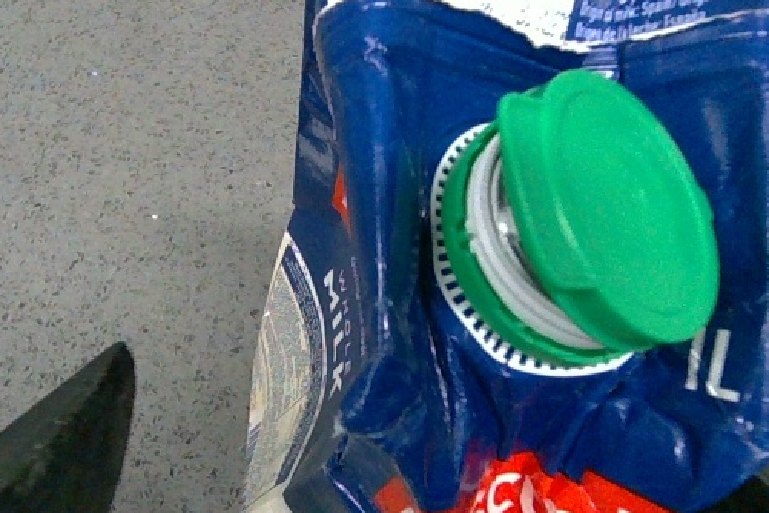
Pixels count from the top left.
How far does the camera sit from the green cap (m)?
0.059

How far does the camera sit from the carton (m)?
0.066

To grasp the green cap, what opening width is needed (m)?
0.030

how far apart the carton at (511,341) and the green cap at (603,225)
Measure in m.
0.016

